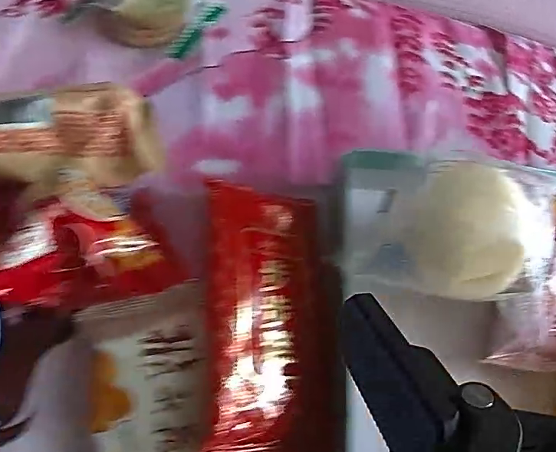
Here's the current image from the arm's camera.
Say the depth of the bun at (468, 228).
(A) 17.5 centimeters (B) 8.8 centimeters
(A) 17.5 centimeters
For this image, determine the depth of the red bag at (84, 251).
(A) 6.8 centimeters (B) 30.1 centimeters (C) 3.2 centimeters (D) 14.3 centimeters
(D) 14.3 centimeters
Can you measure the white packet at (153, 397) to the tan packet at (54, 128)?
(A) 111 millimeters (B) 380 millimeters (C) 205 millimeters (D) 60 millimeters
(A) 111 millimeters
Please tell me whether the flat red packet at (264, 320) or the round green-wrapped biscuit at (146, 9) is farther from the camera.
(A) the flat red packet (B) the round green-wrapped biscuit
(B) the round green-wrapped biscuit
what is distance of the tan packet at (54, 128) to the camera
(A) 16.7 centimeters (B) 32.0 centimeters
(A) 16.7 centimeters
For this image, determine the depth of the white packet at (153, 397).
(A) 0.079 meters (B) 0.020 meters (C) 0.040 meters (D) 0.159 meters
(D) 0.159 meters
